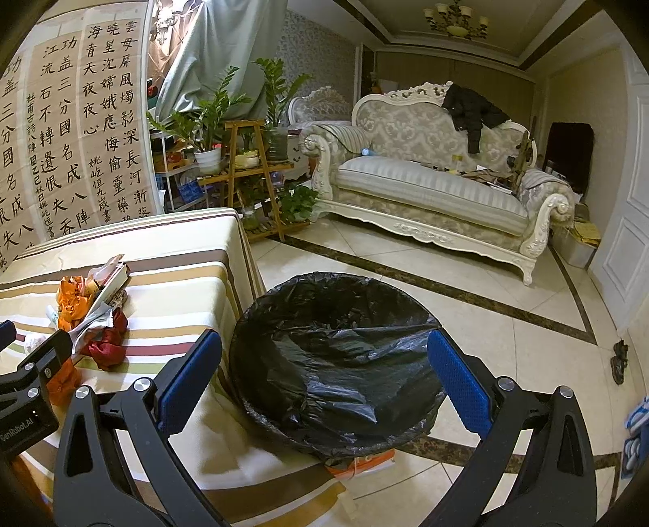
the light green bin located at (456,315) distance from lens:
Light green bin not found
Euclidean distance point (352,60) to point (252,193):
13 feet
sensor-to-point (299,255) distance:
5 feet
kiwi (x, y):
No kiwi in view
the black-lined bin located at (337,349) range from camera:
1 foot
